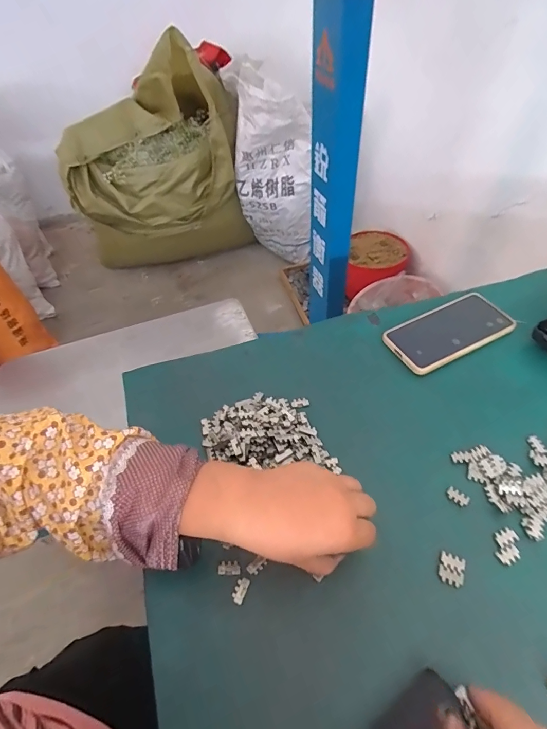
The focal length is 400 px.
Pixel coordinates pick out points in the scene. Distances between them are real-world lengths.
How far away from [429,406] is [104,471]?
0.341 meters

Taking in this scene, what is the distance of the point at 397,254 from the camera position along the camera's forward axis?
1.354 m

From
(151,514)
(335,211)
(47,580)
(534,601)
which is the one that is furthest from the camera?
(47,580)

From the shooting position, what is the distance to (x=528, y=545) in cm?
35.8

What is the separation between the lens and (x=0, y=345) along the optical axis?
1359mm

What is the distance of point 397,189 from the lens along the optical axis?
4.407 ft

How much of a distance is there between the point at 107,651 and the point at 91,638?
0.034 metres

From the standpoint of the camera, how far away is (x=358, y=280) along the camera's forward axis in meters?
1.354

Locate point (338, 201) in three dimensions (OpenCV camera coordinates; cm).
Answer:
(12.6, -31.8, 77.9)

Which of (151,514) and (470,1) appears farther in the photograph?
(470,1)

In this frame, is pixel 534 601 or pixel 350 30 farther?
pixel 350 30

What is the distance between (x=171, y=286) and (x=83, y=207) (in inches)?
17.06

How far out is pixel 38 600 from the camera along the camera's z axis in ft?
3.142

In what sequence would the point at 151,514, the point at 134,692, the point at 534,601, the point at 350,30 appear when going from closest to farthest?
the point at 151,514 → the point at 534,601 → the point at 134,692 → the point at 350,30

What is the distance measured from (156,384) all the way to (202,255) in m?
1.404

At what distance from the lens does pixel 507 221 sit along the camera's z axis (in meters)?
0.978

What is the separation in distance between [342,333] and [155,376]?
0.251 metres

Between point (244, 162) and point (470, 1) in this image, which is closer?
point (470, 1)

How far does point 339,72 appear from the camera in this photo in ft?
1.928

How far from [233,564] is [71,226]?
2.263 metres

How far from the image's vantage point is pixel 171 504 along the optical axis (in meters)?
0.295

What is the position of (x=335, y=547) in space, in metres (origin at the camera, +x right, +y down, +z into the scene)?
(0.048, 0.142, 0.310)

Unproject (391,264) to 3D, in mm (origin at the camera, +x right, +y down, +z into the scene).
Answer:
(394, -334, 1337)
